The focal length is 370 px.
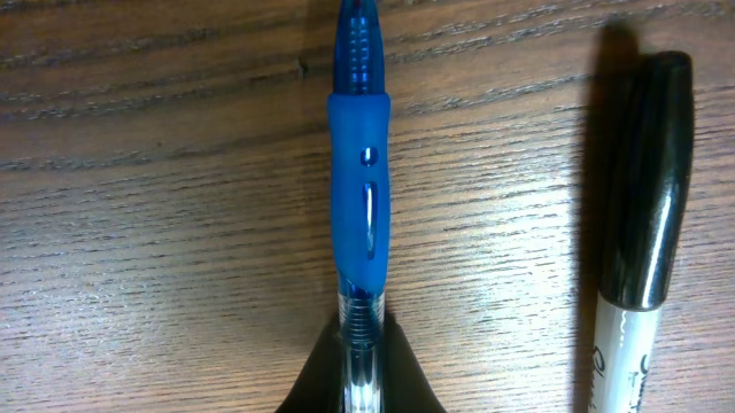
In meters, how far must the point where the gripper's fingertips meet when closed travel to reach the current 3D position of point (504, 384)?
0.045

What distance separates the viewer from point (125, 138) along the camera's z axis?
7.4 cm

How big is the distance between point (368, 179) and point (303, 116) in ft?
0.060

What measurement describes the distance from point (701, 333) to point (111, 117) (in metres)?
0.151

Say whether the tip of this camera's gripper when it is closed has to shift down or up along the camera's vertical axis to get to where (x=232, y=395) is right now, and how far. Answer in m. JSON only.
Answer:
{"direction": "down", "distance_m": 0.019}

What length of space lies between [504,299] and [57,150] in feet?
0.344

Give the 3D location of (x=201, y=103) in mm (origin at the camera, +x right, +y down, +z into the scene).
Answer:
(-31, -20, 71)

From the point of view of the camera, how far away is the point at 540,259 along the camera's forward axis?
0.088m

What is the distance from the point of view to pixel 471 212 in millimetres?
82

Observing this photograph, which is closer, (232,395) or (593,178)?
(593,178)

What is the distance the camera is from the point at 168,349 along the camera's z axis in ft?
0.320

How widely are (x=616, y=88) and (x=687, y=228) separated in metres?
0.040

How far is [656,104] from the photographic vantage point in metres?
0.065

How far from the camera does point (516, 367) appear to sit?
0.103m

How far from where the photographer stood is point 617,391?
92 millimetres

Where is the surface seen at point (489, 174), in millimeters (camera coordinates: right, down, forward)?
(27, -6, 79)

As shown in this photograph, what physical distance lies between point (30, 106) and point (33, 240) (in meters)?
0.031

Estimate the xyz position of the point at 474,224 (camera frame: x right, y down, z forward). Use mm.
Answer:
(25, 4, 84)

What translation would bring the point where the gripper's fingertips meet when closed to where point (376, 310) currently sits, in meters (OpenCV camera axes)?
(0.003, -0.013, -0.016)

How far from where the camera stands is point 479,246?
86mm

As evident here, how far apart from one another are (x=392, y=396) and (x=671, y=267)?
65mm

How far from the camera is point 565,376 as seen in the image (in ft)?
0.344

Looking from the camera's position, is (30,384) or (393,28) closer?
(393,28)

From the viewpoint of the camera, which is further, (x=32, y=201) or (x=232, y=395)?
(x=232, y=395)

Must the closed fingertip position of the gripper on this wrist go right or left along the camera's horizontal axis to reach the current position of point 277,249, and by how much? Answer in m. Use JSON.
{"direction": "left", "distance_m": 0.020}
